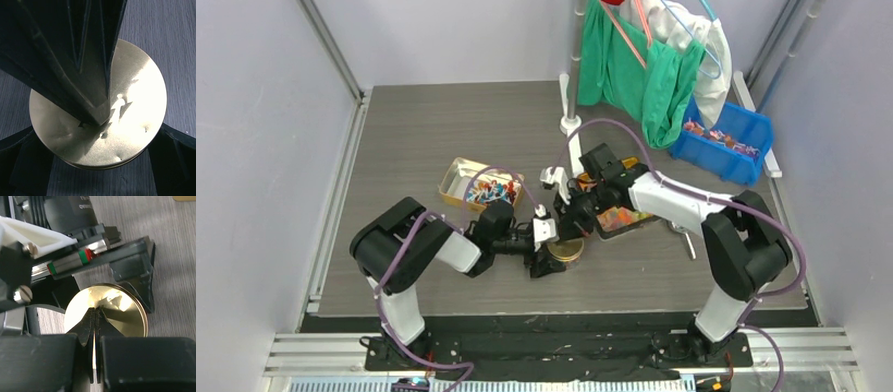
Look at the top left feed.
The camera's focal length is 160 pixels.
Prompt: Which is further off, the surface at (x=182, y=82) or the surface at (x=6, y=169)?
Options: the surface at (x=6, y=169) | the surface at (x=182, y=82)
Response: the surface at (x=182, y=82)

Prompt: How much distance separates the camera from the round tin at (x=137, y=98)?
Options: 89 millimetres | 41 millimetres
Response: 89 millimetres

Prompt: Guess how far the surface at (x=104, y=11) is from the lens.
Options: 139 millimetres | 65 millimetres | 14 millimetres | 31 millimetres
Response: 65 millimetres

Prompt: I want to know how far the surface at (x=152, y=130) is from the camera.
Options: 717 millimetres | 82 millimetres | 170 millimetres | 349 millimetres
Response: 82 millimetres

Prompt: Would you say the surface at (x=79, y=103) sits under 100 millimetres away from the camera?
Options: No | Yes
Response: Yes

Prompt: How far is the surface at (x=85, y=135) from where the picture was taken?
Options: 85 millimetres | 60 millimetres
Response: 85 millimetres

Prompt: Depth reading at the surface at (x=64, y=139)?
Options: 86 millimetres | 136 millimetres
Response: 86 millimetres

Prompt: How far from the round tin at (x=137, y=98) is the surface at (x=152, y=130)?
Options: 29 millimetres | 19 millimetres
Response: 19 millimetres

